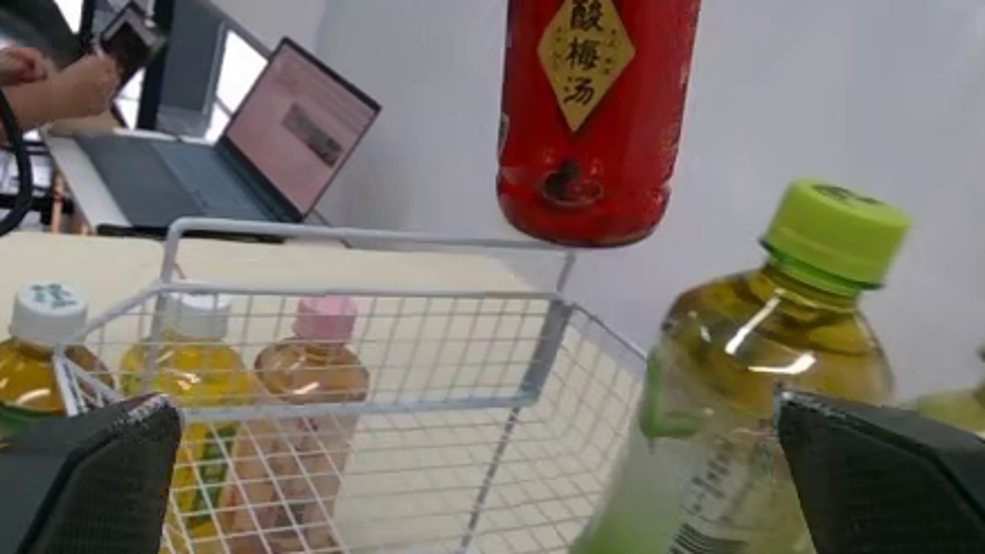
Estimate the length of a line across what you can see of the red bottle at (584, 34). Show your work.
Actual size: about 4.5 cm
Opposite edges: (510, 30), (692, 42)
Size in pixels = sqrt((692 - 510)^2 + (42 - 30)^2) = 182 px
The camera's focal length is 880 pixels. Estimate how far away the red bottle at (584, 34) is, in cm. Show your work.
Distance from the camera = focal length * actual size / size in pixels = 880 * 4.5 / 182 = 21.8 cm
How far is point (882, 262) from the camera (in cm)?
20.8
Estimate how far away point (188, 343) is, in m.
0.39
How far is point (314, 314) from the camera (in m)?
0.41
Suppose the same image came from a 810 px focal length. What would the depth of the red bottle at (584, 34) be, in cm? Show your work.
Distance from the camera = focal length * actual size / size in pixels = 810 * 4.5 / 182 = 20.0 cm
